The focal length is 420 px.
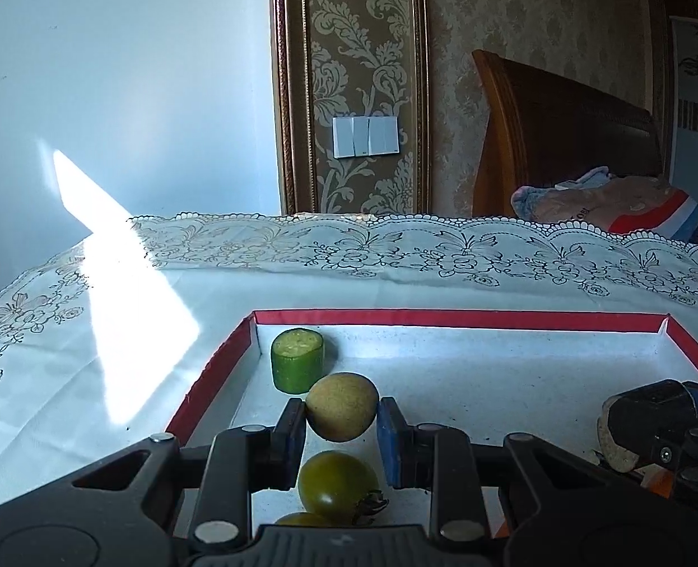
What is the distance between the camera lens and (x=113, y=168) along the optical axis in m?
0.691

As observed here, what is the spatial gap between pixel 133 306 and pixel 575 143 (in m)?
1.474

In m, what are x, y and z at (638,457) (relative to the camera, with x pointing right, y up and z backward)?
(0.111, -0.064, -0.121)

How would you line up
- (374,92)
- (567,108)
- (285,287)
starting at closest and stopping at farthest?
1. (285,287)
2. (374,92)
3. (567,108)

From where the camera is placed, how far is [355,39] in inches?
31.40

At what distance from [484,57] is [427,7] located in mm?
252

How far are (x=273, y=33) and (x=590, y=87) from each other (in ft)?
4.658

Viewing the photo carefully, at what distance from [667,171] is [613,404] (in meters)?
3.394

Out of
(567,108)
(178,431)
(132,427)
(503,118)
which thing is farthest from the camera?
(567,108)

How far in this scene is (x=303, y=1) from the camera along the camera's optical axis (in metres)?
0.701

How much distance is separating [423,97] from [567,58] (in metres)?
0.914

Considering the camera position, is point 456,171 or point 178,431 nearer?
point 178,431

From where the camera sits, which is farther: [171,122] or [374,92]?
[374,92]

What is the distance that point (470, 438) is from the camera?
207 millimetres

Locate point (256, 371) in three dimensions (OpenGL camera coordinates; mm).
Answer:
(-60, -57, -265)

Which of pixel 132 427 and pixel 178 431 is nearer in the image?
pixel 178 431

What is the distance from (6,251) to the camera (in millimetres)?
618

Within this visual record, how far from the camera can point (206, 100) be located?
722mm

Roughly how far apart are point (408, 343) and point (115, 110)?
2.328ft

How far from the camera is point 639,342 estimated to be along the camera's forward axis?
0.830ft

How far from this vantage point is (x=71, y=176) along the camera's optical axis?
2.138 feet

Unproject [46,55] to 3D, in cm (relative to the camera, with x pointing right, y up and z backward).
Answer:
(-55.3, 43.5, -54.0)

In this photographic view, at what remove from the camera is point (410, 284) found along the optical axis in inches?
15.37
